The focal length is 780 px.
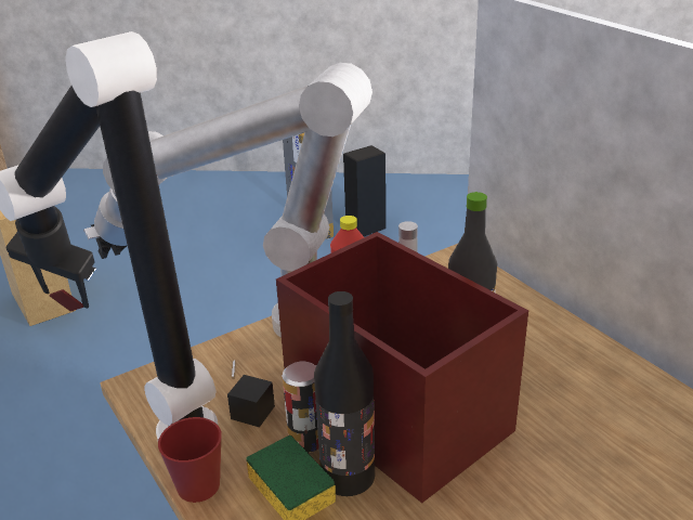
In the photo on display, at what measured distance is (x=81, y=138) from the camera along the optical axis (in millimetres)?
958

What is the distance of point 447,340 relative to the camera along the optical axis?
46.93 inches

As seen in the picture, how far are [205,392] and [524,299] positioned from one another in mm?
644

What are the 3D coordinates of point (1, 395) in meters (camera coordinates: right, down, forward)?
(-1.094, 0.432, 2.527)

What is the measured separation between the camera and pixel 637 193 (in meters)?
1.234

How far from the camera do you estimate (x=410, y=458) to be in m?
1.034

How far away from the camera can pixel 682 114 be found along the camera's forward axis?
1119mm

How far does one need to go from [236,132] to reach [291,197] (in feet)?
0.446

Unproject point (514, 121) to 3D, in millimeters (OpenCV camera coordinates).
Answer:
(307, -252, 1421)

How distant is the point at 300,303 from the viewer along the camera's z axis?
1107 mm

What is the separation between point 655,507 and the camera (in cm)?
103.2

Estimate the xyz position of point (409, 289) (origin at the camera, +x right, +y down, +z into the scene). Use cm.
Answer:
(9.9, 4.6, 121.8)

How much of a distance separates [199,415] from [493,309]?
44.5 centimetres

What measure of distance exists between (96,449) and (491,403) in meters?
1.582

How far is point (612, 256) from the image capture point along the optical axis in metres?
1.321

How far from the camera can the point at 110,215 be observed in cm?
134.3

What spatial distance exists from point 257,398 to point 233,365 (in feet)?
0.495
